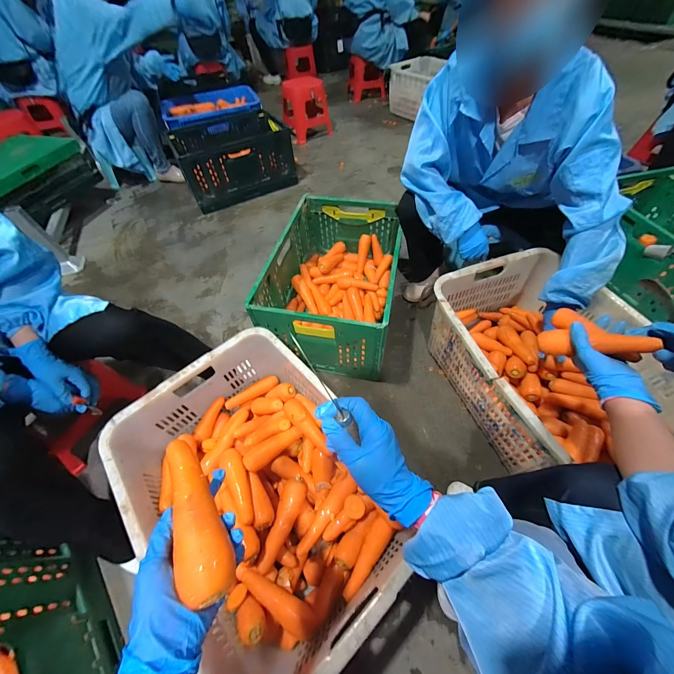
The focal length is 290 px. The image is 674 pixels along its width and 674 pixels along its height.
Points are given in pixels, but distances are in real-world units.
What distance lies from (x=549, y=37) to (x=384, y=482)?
0.847m

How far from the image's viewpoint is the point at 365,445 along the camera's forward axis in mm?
305

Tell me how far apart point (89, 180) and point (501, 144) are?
2.222m

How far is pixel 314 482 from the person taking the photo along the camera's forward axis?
0.700m

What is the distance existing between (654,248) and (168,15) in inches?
88.34

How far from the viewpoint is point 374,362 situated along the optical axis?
86.6 cm

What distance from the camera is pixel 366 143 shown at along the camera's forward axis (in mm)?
2032

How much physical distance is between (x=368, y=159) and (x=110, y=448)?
210.6 cm

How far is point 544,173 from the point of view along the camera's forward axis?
74.5 cm

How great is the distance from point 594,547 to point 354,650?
0.357 meters

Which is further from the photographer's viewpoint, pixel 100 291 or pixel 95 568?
pixel 100 291

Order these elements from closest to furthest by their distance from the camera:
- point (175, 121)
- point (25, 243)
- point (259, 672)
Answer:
1. point (259, 672)
2. point (25, 243)
3. point (175, 121)

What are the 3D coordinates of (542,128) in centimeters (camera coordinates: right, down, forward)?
(47.3, -47.9, 66.0)

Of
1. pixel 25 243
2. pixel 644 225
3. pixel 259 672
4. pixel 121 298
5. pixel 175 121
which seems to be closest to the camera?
pixel 259 672

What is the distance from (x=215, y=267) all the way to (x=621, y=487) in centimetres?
147.6

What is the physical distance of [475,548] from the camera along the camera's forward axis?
0.267 meters

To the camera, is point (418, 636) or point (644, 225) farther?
point (644, 225)

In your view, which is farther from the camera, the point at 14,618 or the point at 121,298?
the point at 121,298

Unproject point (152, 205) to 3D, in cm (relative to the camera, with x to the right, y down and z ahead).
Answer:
(-113.2, -80.4, 175.6)

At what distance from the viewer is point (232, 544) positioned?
0.995 feet

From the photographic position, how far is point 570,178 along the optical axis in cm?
67.6

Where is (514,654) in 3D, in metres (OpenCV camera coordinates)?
(0.156, 0.280, 0.253)

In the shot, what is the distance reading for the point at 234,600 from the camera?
1.911 feet
